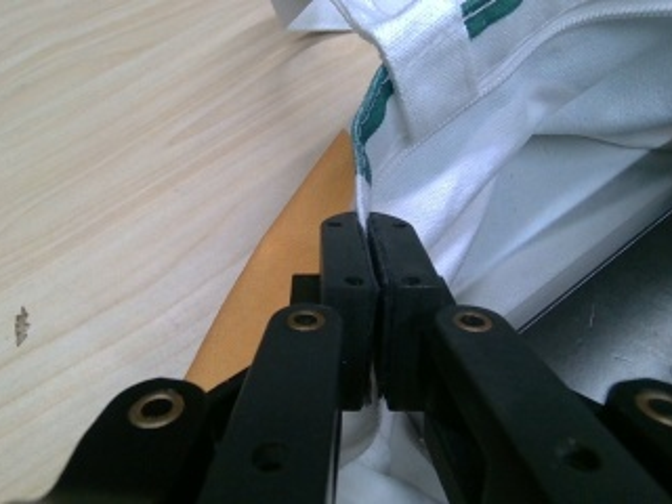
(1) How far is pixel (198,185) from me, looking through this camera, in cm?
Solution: 20.7 cm.
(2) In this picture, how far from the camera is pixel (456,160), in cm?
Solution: 13.7 cm.
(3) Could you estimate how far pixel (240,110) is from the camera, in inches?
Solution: 8.8 in.
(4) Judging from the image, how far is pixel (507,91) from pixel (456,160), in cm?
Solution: 2.4 cm.
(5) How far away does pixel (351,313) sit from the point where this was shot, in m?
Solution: 0.082 m.
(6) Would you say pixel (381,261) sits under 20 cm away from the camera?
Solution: Yes.
